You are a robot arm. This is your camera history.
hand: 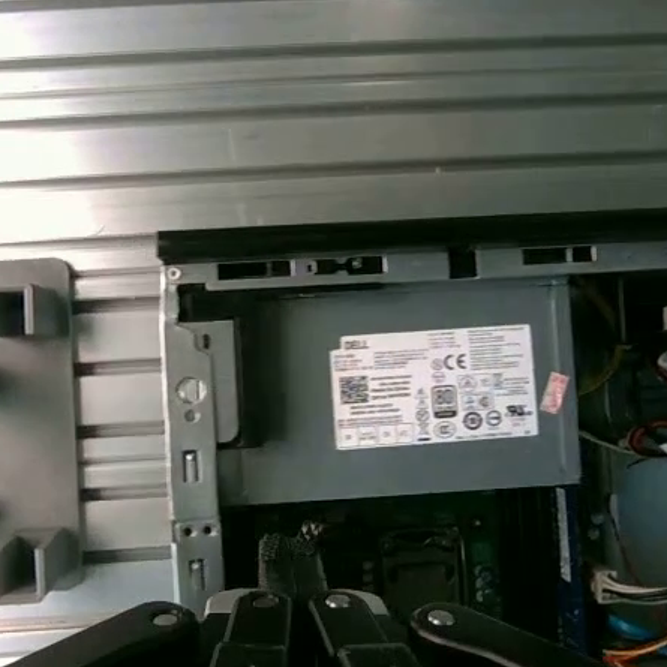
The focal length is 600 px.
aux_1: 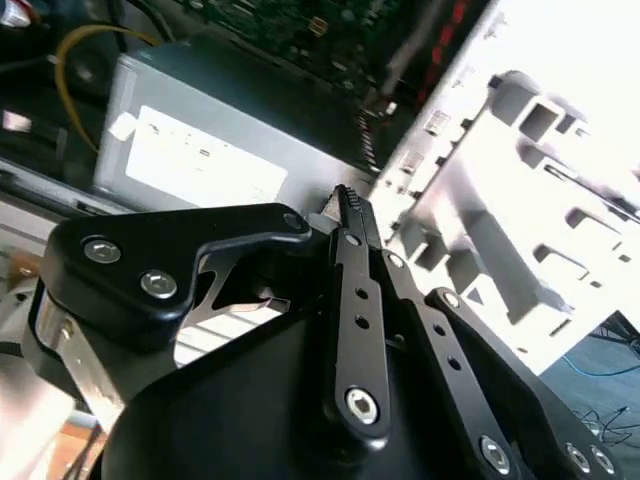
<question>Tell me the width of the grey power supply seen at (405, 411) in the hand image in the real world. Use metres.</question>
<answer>0.079 m</answer>
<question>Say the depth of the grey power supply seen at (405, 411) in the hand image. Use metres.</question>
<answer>0.224 m</answer>
